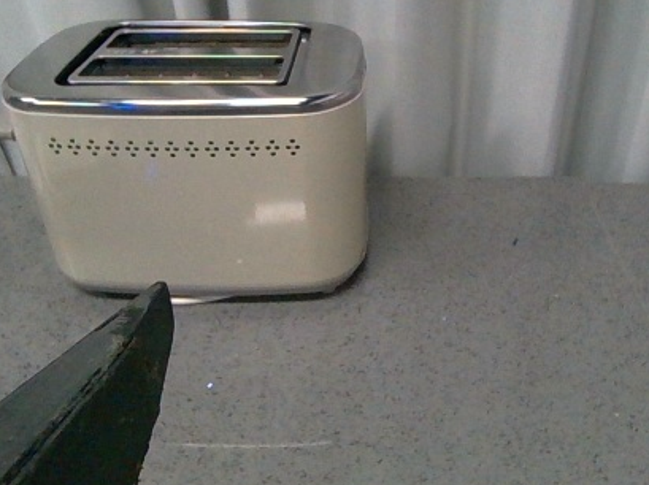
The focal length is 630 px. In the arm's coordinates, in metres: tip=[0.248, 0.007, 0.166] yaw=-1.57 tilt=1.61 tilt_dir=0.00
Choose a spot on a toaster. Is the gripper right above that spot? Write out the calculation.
Toaster: at (195, 149)
Where the gripper would land: below the image
Gap right in the image ≈ -0.125 m
Gap up in the image ≈ 0.292 m
Image right, in the arm's axes = (cos(yaw), sin(yaw)) = (cos(-1.57), sin(-1.57)) = (0.001, -1.000)
Image up, in the arm's axes = (-sin(yaw), cos(yaw)) = (1.000, 0.001)
Move = gap right × image right + gap up × image up = -0.125 × (0.001, -1.000) + 0.292 × (1.000, 0.001) = (0.292, 0.125) m
Target = tip + move = (0.248, 0.007) + (0.292, 0.125) = (0.540, 0.132) m
Length of the move = √(0.292² + 0.125²) = 0.318 m
Lined up (within 0.02 m)? 0.318 ≥ 0.02, so no
